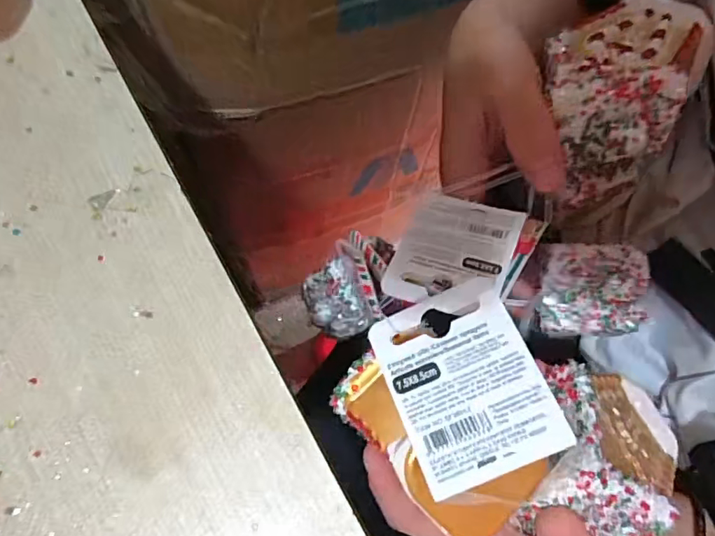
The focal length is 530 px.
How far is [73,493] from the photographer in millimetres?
194

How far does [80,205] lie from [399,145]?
336 mm

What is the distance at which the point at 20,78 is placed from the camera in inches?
9.53

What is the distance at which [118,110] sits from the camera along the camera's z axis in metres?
0.239

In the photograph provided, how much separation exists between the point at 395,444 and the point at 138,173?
157mm

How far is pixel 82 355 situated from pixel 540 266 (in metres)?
0.205

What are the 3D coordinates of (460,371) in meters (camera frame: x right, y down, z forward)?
(0.032, 0.032, 0.161)

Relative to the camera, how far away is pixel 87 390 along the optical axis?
0.673 feet

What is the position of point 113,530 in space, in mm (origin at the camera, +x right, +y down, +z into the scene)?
(-88, 95, 190)

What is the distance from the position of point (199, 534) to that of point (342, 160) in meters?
0.370

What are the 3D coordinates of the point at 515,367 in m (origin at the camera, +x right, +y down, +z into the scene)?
(0.048, 0.030, 0.158)

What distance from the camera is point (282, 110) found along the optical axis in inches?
15.87

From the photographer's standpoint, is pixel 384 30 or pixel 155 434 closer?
pixel 155 434

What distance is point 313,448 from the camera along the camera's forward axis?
0.201 meters

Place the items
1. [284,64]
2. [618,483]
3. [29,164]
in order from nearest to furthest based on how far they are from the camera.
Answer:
[618,483], [29,164], [284,64]

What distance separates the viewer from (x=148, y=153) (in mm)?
233

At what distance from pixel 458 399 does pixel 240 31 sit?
0.902ft

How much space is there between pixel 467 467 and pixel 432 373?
0.029 metres

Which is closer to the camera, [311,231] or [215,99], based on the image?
[215,99]

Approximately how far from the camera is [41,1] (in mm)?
253

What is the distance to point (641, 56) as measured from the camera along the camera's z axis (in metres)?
0.230

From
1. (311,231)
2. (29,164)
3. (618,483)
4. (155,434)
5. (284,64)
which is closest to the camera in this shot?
(618,483)
